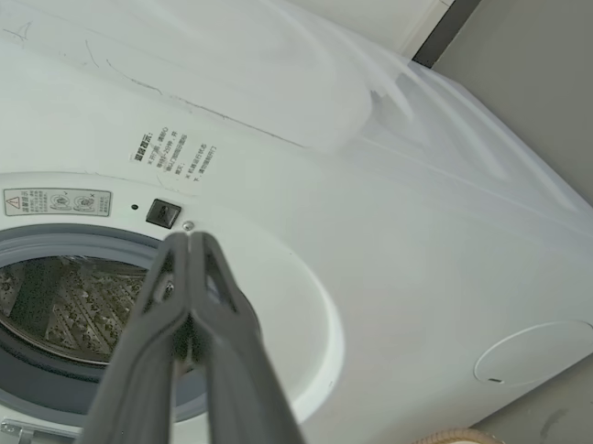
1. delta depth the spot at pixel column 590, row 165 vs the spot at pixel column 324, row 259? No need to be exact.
10 inches
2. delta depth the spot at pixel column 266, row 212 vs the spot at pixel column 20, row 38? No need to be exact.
4 inches
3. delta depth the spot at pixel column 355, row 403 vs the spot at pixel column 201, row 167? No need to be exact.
9 inches
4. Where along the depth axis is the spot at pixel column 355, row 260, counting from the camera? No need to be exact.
15 inches
